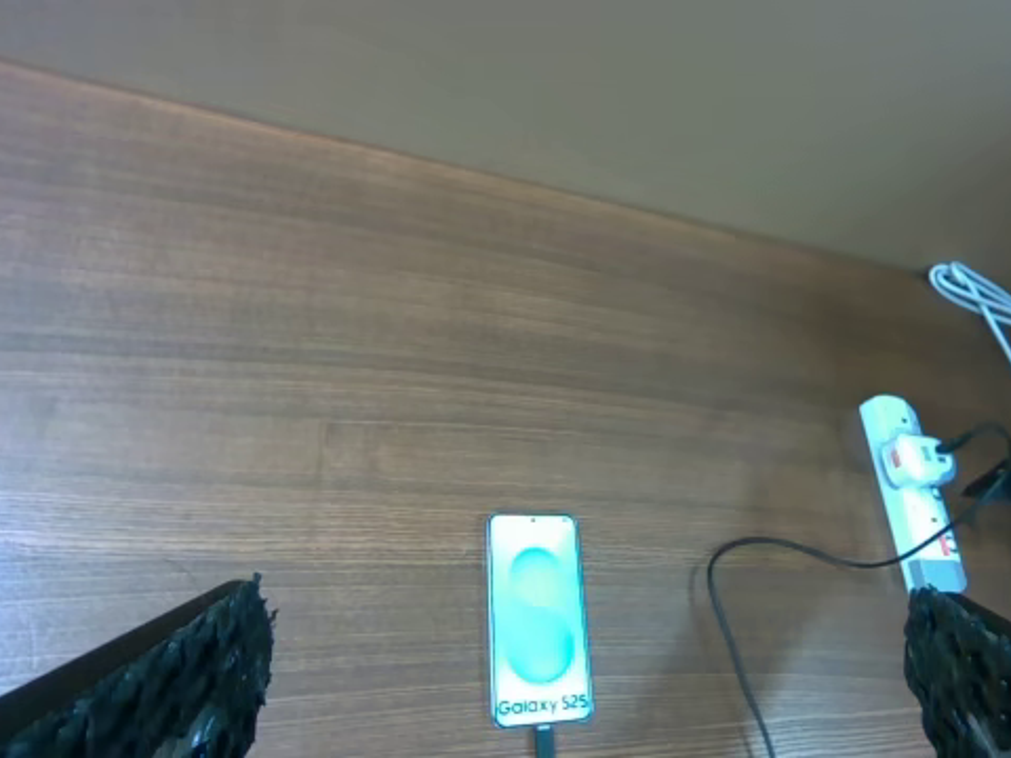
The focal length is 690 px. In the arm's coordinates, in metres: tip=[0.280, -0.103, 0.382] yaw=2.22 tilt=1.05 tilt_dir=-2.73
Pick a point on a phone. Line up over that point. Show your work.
Phone: pixel (538, 603)
Spot straight below the gripper: (345, 748)
Offset right in the picture ≈ 0.114 m
Offset up in the picture ≈ 0.097 m
Picture right, in the arm's axes = (cos(yaw), sin(yaw)) = (cos(2.22), sin(2.22)) = (-0.605, 0.797)
Picture up, in the arm's axes = (-sin(yaw), cos(yaw)) = (-0.797, -0.605)
Move = offset right · picture right + offset up · picture up = 0.114 · (-0.605, 0.797) + 0.097 · (-0.797, -0.605) = (-0.146, 0.032) m
Target = tip + move = (0.280, -0.103) + (-0.146, 0.032) = (0.134, -0.071) m
Length of the move = √((-0.146)² + 0.032²) = 0.149 m
Lined up to begin with (within 0.02 m)? 0.149 ≥ 0.02, so no
